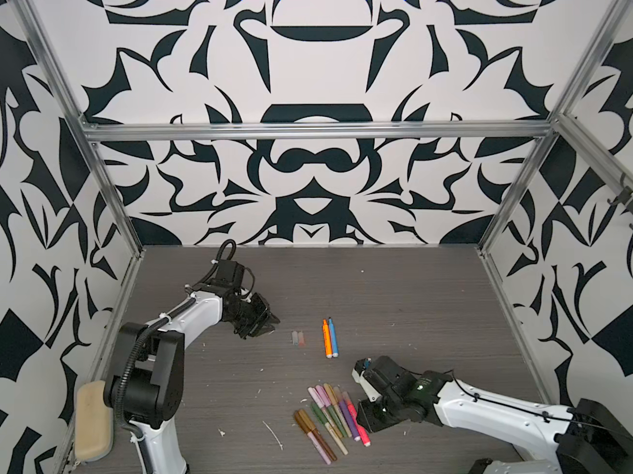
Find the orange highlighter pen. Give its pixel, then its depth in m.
(328, 339), 0.992 m
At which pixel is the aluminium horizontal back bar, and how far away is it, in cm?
(85, 128), 92.8 cm
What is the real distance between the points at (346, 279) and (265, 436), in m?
0.580
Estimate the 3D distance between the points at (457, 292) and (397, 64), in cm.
66.1
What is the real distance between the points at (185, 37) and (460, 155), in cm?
75.8
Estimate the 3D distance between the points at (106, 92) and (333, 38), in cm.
56.1
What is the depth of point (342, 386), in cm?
92.6
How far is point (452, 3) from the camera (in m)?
0.759
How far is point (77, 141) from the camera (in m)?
0.955
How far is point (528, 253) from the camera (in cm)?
106.1
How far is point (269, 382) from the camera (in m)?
0.931
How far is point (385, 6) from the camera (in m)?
0.761
